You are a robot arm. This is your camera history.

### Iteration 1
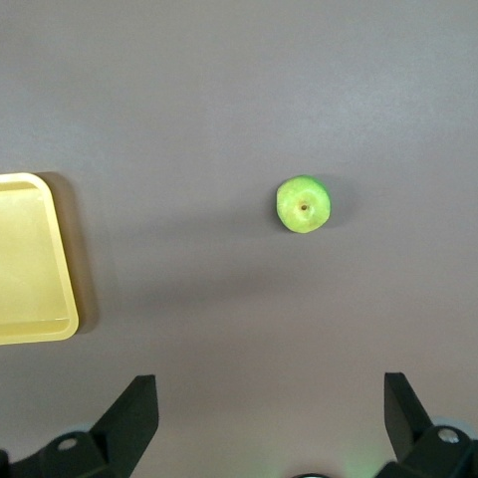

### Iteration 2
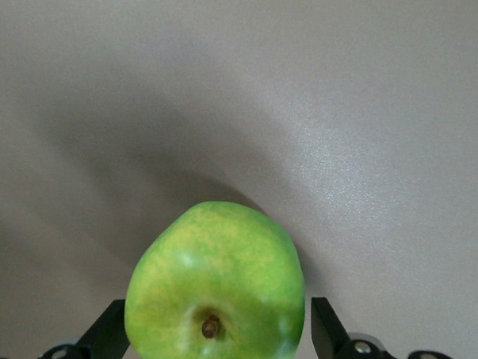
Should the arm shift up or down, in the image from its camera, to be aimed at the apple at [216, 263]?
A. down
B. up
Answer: B.
